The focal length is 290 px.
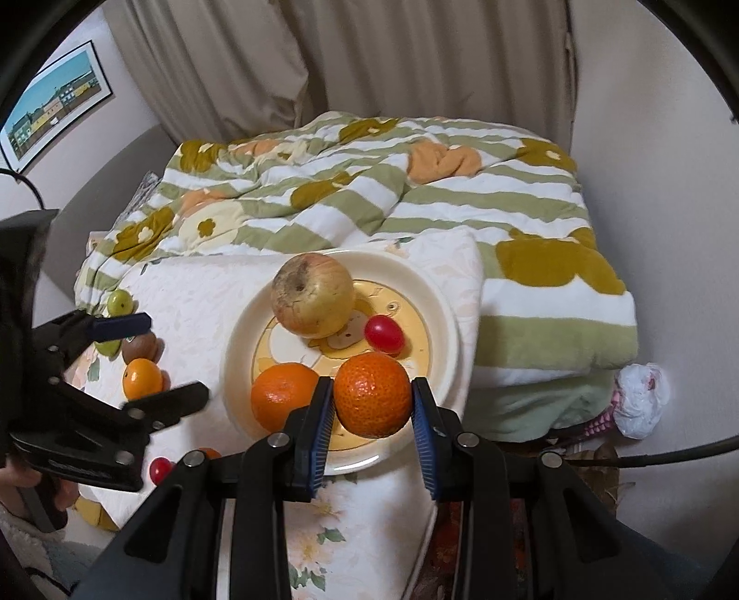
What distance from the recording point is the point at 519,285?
1.228 ft

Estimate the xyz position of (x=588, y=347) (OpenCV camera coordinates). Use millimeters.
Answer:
(302, 45, 305)

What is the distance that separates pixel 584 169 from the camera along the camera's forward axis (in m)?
0.710

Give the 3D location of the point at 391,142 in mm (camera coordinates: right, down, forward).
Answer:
(71, -591, 837)

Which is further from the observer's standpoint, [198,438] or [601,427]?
[601,427]

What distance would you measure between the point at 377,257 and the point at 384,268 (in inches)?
0.49

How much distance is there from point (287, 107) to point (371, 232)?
996mm

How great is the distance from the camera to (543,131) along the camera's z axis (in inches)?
35.49

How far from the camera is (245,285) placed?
1.060 feet

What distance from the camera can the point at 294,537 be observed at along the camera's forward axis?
0.544 ft

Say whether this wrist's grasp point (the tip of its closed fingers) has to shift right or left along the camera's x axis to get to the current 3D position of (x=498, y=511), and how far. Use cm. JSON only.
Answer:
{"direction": "right", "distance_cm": 2.7}

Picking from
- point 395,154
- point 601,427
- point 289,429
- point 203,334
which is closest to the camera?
point 289,429

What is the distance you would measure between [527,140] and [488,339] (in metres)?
0.799

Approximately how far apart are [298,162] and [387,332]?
925mm

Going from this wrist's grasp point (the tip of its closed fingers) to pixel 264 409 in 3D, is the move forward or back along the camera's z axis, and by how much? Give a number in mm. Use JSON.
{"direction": "forward", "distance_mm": 56}

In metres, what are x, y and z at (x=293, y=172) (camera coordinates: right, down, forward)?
(-0.244, -0.448, 0.787)

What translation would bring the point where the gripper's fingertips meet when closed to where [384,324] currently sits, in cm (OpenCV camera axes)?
(1.0, -2.9, 8.9)

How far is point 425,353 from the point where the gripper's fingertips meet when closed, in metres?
0.104

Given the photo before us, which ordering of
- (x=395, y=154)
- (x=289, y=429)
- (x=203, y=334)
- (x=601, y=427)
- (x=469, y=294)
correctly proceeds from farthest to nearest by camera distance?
(x=395, y=154)
(x=601, y=427)
(x=203, y=334)
(x=469, y=294)
(x=289, y=429)

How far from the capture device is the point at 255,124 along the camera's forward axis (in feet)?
3.636

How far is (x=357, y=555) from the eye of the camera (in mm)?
149

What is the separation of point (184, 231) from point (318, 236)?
22.04 inches

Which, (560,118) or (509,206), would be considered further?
(560,118)

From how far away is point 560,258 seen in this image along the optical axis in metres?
0.353

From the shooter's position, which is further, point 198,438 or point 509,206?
point 509,206

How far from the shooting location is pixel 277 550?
3.9cm
